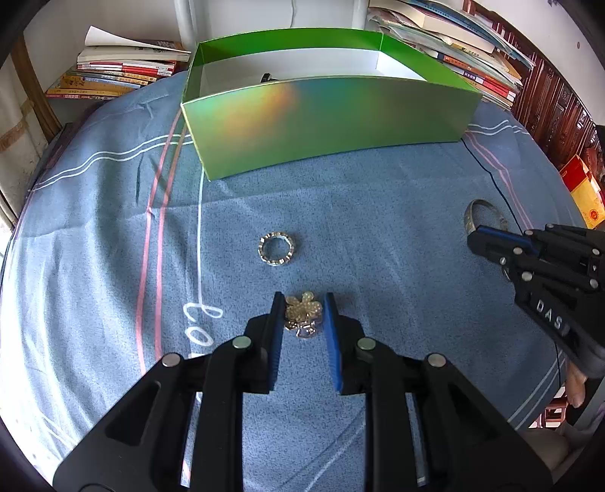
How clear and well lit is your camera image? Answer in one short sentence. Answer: The image is brightly lit and mostly clear.
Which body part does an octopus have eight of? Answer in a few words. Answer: Its arms
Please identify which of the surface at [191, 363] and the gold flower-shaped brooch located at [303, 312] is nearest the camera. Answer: The surface at [191, 363]
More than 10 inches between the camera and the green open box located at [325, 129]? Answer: No
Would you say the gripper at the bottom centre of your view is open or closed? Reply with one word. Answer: Open
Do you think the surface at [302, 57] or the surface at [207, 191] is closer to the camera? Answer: The surface at [207, 191]
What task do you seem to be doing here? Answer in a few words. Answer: Picking up small jewellery
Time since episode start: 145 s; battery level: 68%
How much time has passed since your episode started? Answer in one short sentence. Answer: 145 seconds have passed since the episode started.
